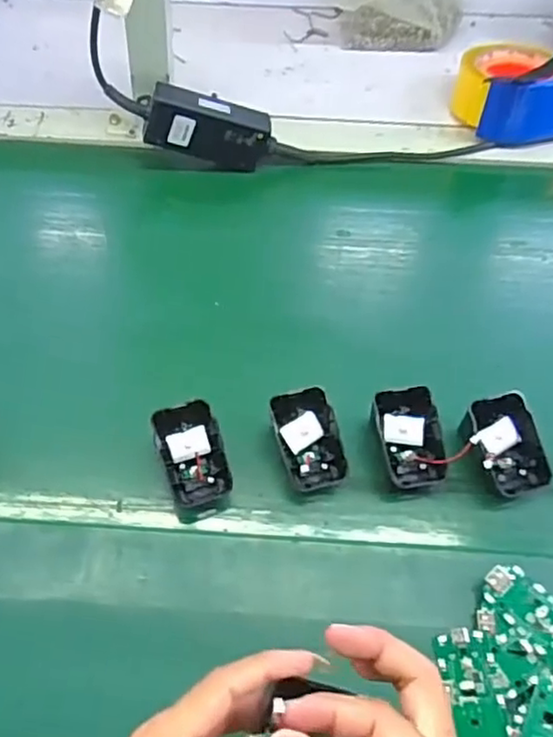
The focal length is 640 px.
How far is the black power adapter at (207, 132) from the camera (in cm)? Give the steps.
Edge pixels: (148, 112), (268, 149)
Actual span ≈ 12.0 cm
Span in the image = √((268 − 148)² + (149 − 112)²) = 126 px
Distance from the camera = focal length × actual span / span in the image = 640 × 12.0 / 126 = 61.0 cm
